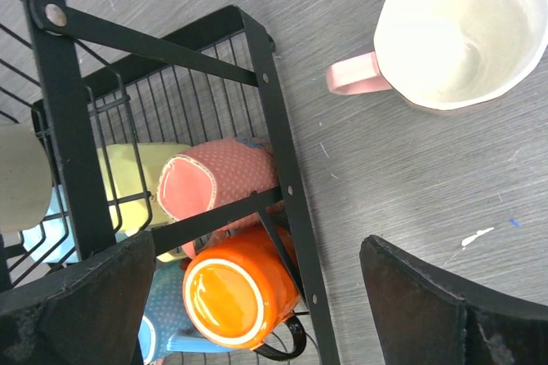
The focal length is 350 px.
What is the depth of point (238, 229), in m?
0.286
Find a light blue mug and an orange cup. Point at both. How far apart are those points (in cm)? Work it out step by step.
Light blue mug: pixel (170, 335), depth ~ 28.8 cm
Orange cup: pixel (240, 290), depth ~ 26.2 cm
Offset in the image plane ~ 7.3 cm
Depth offset = 28.8 - 26.2 = 2.6 cm
Total distance = sqrt(offset in the image plane**2 + depth offset**2) = sqrt(7.3**2 + 2.6**2) = 7.7 cm
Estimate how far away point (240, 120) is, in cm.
36.3
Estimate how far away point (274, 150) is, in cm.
29.0
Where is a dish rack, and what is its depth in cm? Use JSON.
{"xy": [182, 87], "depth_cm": 38.6}
